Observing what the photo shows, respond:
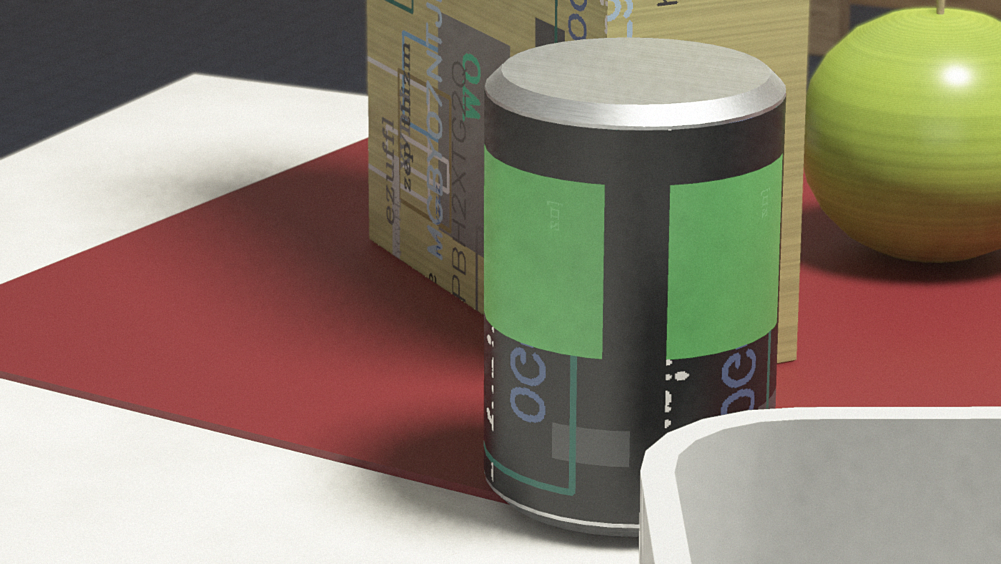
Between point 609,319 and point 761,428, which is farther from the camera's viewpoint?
point 609,319

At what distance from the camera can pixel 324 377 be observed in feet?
2.827

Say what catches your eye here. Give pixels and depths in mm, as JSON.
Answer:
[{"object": "can", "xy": [623, 263], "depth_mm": 728}]

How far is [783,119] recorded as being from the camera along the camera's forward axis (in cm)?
74.7

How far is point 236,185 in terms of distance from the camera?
1.048 m

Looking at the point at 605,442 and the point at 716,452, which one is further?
the point at 605,442

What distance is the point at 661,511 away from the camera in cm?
63.7

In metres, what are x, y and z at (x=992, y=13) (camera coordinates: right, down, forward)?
(0.728, -0.397, 4.525)

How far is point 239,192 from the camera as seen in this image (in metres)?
1.032

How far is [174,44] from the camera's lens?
4.361 metres

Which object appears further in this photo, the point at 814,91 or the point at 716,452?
the point at 814,91

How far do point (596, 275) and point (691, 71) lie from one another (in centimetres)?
5.9

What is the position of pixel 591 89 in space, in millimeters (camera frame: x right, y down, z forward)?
(22, -46, 734)

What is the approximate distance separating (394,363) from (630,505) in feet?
0.468

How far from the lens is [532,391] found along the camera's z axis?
74.9 centimetres

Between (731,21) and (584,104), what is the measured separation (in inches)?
4.77

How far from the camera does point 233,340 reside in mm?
891

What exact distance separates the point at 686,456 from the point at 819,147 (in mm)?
288
